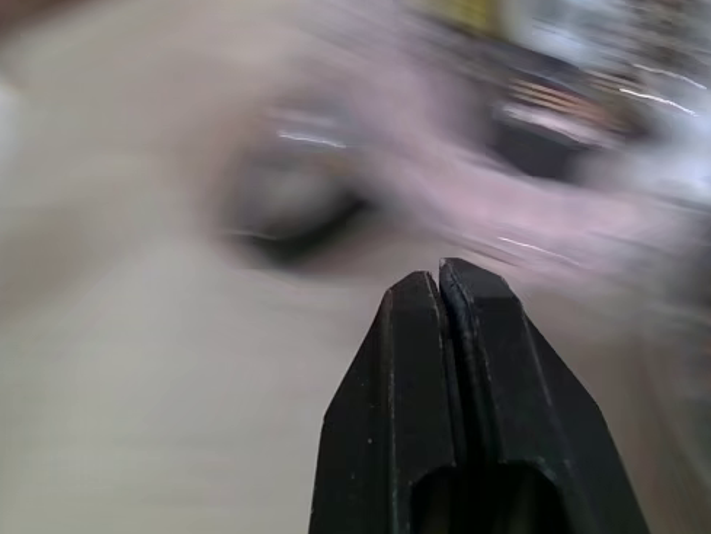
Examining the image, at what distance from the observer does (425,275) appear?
0.095m

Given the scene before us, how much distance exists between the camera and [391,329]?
0.074 meters

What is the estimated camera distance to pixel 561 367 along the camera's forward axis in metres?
0.067

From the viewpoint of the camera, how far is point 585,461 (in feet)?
0.188

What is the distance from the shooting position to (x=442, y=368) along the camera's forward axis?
2.66 inches

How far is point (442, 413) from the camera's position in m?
0.062

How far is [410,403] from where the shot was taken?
0.063 meters

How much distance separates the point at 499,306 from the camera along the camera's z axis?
7.4 cm
